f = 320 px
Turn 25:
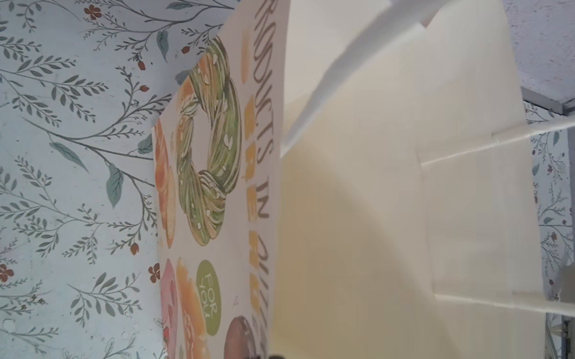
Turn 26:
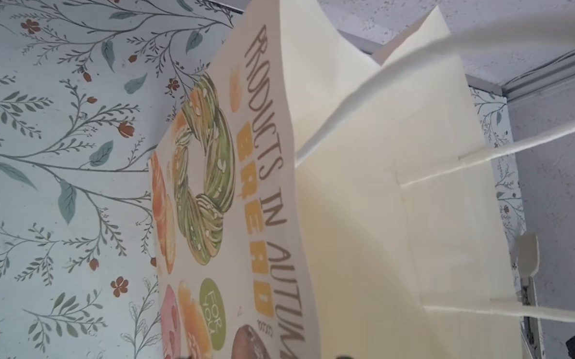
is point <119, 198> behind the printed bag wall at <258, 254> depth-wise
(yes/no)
yes
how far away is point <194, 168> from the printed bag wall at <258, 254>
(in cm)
9.3 centimetres
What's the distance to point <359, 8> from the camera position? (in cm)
51.1 centimetres
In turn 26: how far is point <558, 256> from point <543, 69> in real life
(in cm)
34.9 centimetres
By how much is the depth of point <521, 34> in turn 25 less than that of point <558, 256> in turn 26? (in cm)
13.2 centimetres
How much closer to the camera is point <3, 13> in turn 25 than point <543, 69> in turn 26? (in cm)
40.5 centimetres
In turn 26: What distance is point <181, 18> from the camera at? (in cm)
38.8 centimetres
